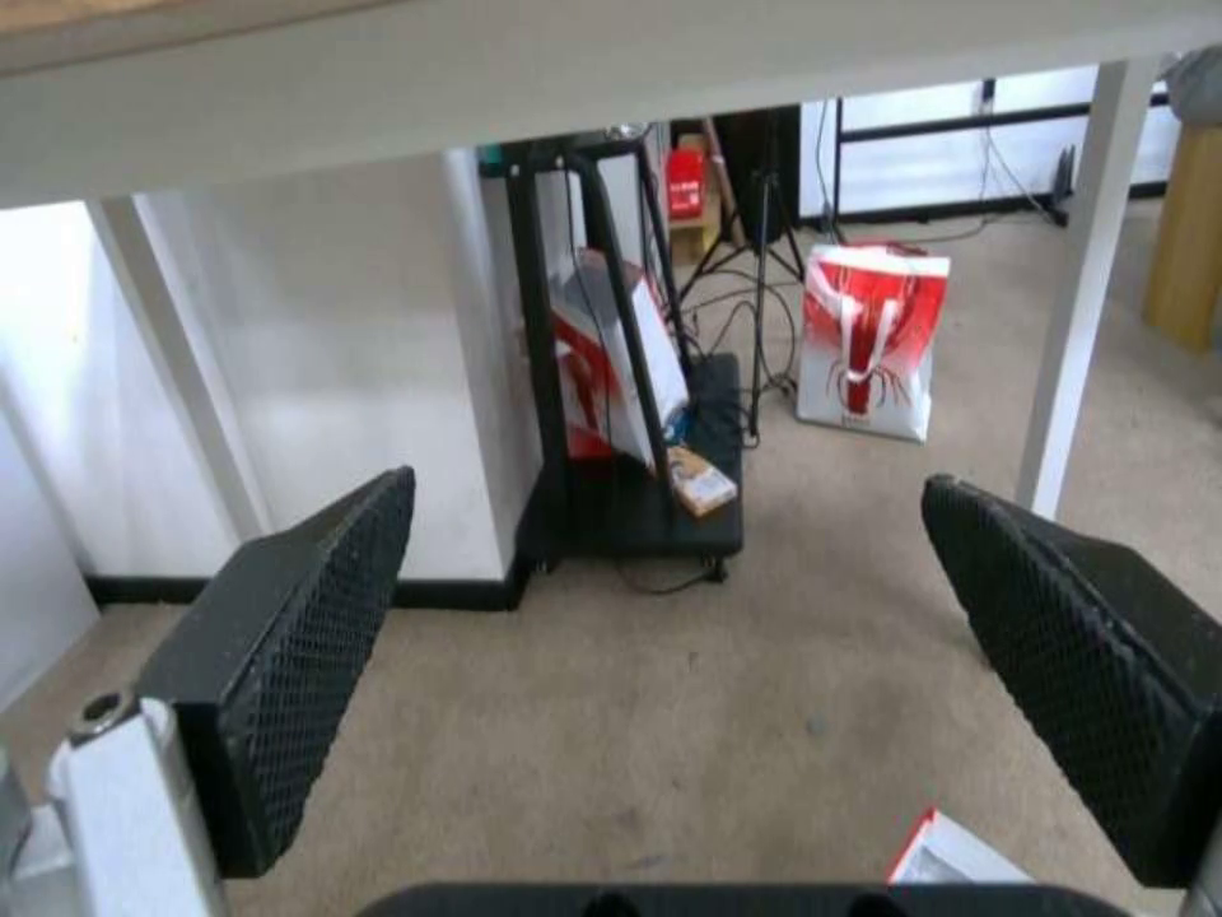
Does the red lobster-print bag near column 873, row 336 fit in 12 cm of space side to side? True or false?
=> False.
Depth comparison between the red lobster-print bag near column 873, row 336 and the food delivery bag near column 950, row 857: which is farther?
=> The red lobster-print bag.
